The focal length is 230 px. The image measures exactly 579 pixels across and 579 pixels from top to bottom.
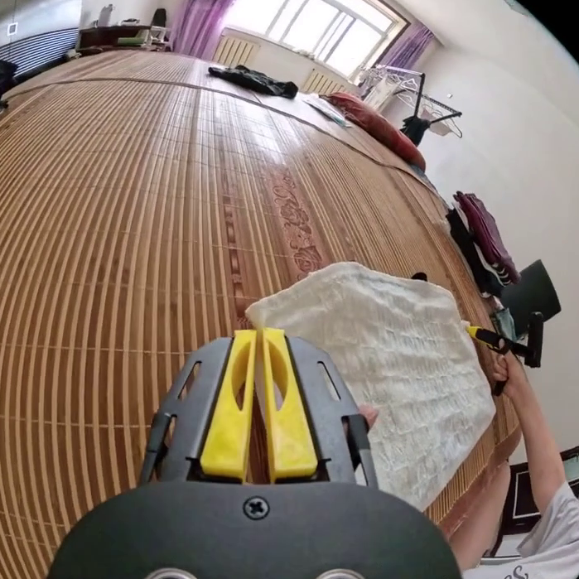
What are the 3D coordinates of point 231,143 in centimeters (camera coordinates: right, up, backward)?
(-13.8, 39.1, -55.1)

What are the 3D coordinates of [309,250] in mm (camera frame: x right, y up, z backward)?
(38, 75, -449)

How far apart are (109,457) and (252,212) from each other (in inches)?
17.02

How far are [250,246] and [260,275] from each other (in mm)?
58

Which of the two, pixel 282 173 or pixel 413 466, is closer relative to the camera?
pixel 413 466

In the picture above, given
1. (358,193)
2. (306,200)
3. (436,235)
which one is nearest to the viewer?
(306,200)

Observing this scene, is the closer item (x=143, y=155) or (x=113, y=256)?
(x=113, y=256)

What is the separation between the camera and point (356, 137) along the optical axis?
4.329ft

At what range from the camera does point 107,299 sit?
0.723 ft

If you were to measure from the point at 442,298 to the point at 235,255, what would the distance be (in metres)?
0.605

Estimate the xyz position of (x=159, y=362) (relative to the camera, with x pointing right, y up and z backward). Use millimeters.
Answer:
(-141, -76, -218)

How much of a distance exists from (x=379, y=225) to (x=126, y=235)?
68.4 centimetres

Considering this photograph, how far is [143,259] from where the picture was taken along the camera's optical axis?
0.892ft

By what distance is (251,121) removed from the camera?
0.708 m

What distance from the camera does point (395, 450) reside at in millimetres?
275

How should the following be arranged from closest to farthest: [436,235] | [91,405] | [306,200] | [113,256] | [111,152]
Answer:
[91,405] < [113,256] < [111,152] < [306,200] < [436,235]

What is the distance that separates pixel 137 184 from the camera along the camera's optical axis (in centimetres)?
33.4

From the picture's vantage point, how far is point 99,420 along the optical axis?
15.3 centimetres

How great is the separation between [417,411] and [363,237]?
1.415 feet

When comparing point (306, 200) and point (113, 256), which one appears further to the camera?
point (306, 200)

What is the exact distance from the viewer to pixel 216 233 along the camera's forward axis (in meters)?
0.359

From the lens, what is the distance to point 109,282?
232mm

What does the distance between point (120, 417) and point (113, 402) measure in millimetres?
18
